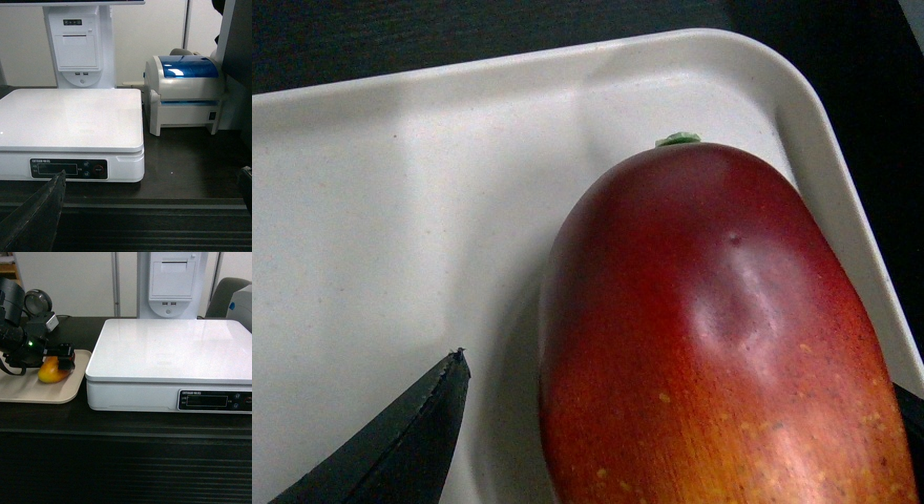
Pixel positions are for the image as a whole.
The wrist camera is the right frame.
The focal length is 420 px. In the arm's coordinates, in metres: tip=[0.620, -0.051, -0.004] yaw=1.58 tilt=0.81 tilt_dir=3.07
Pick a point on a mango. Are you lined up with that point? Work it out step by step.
Mango: pixel (714, 347)
Going straight down, the gripper lands at: (635, 356)
Error right in the picture ≈ 0.007 m
Error up in the picture ≈ -0.001 m
Picture right, in the arm's axes = (cos(yaw), sin(yaw)) = (cos(1.58), sin(1.58)) = (-0.009, 1.000)
Picture up, in the arm's axes = (-sin(yaw), cos(yaw)) = (-1.000, -0.009)
Move = error right × picture right + error up × picture up = 0.007 × (-0.009, 1.000) + (-0.001) × (-1.000, -0.009) = (0.001, 0.007) m
New position = tip + move = (0.620, -0.051) + (0.001, 0.007) = (0.621, -0.044) m
Length of the move = √(0.001² + 0.007²) = 0.007 m
Lined up (within 0.02 m)? 0.007 < 0.02, so yes
